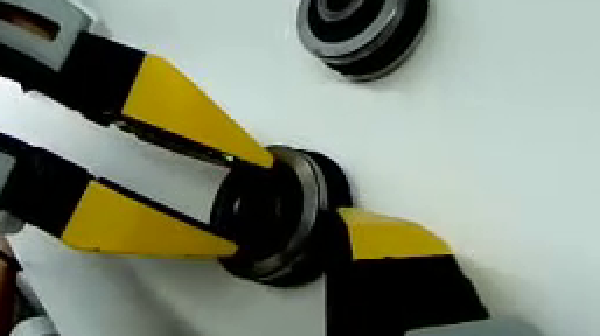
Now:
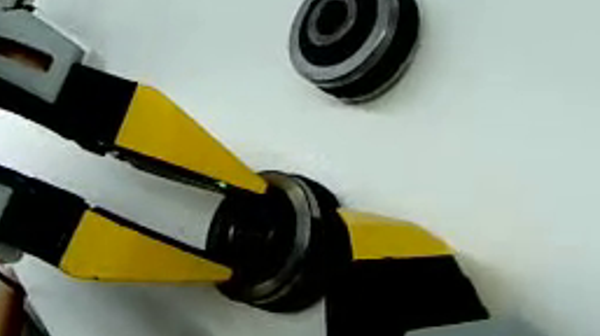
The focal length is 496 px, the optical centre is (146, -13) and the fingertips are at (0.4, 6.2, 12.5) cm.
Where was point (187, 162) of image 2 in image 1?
[195, 134]
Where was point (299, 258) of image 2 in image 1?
[303, 237]
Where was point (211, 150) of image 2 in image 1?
[218, 122]
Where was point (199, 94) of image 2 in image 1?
[206, 66]
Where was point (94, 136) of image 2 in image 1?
[100, 106]
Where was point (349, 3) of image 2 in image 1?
out of view
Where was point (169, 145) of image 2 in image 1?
[176, 117]
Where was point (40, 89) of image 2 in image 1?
[46, 57]
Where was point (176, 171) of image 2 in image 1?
[183, 143]
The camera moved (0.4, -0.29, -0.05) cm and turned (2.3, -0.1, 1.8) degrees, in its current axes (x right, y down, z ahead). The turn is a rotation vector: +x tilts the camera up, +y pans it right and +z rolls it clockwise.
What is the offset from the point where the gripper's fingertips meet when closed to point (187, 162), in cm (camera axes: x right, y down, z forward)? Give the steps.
Match in image 1: (195, 134)
Lens distortion: small
Without the rotation = (195, 134) rotated by (-2.3, 0.1, -1.8) degrees = (201, 154)
Disparity in x = 201 - 187 = 14 px
Pixels from centre = 201 - 146 = 55 px
Depth = (focal length × move right - pixels from centre × move ahead) / disparity = (496 × 0.4 - 55 × (-0.05)) / 14 = (198.4 - (-2.75)) / 14 = 201.15 / 14 = 14.4 cm
Right of the camera ≈ 1.2 cm
Down from the camera ≈ 5.3 cm
From the fingertips = (right, down, depth) - fingertips = (1.2, 5.3, 14.4) - (0.4, 6.2, 12.5) = (0.8, -0.9, 1.9) cm
Between the fingers? no
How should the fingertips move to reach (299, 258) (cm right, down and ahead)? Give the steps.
Match in image 1: (303, 237)
Lens distortion: large, but it mostly cancels out here
Without the rotation = (303, 237) rotated by (-2.3, 0.1, -1.8) degrees = (316, 257)
Disparity in x = 316 - 299 = 17 px
Pixels from centre = 316 - 146 = 170 px
Depth = (focal length × move right - pixels from centre × move ahead) / disparity = (496 × 0.4 - 170 × (-0.05)) / 17 = (198.4 - (-8.5)) / 17 = 206.9 / 17 = 12.2 cm
Right of the camera ≈ 4.3 cm
Down from the camera ≈ 7.8 cm
From the fingertips = (right, down, depth) - fingertips = (4.3, 7.8, 12.2) - (0.4, 6.2, 12.5) = (3.9, 1.6, -0.3) cm
Between the fingers? maybe
